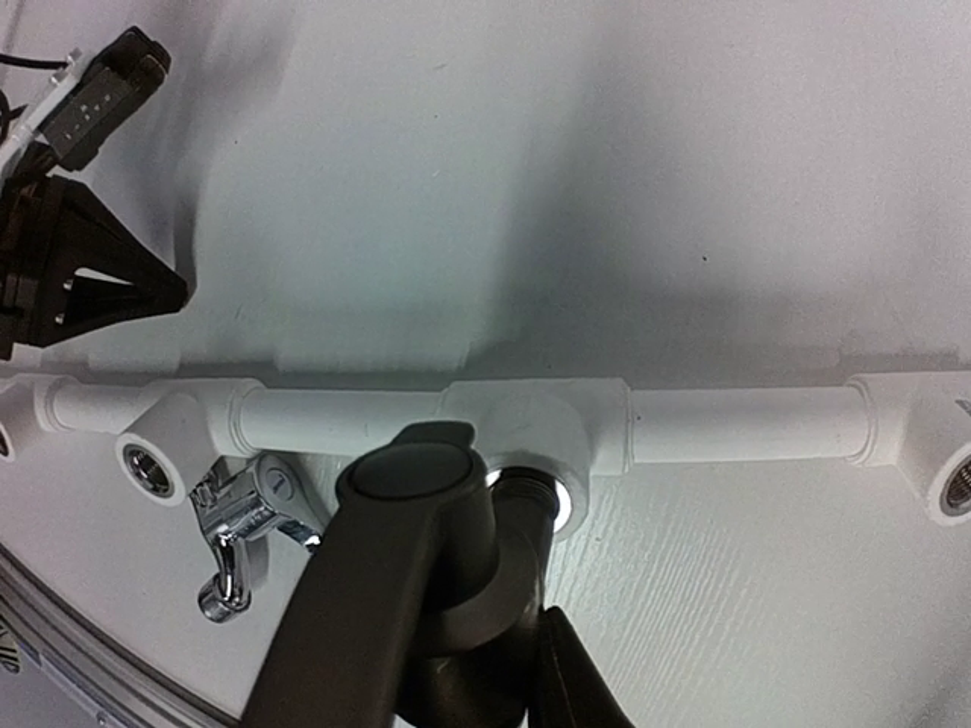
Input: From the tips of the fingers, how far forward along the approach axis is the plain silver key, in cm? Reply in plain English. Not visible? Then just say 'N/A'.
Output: N/A
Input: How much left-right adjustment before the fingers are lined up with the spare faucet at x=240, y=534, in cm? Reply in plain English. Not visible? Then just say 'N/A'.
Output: Approximately 10.6cm left.
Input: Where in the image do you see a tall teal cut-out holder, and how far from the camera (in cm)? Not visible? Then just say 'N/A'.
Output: N/A
